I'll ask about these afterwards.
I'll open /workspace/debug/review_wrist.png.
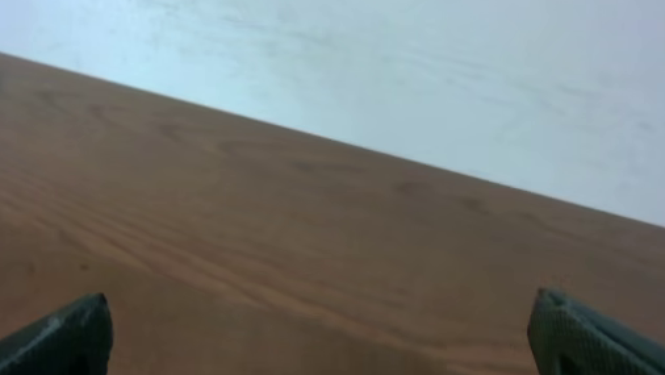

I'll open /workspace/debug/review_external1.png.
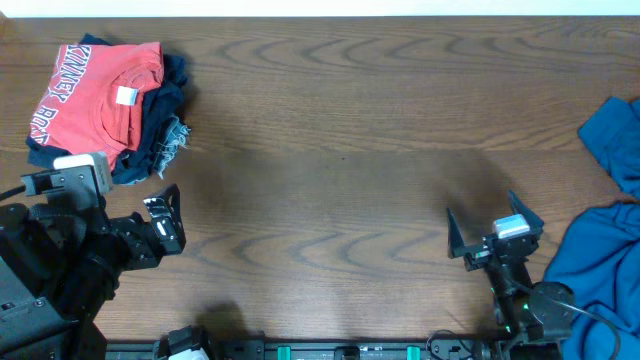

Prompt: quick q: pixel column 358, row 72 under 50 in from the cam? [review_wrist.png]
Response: yes

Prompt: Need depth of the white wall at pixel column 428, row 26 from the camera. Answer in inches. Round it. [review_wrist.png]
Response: ~21 in

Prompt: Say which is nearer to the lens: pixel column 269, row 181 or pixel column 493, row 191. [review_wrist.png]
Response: pixel column 269, row 181

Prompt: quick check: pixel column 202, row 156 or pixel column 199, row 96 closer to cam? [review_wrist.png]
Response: pixel column 202, row 156

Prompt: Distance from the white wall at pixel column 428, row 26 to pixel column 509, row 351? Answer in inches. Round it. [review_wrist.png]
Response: ~15 in

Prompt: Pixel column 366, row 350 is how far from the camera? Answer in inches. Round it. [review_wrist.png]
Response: ~13 in

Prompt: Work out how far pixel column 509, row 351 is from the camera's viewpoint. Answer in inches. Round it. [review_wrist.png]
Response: ~14 in

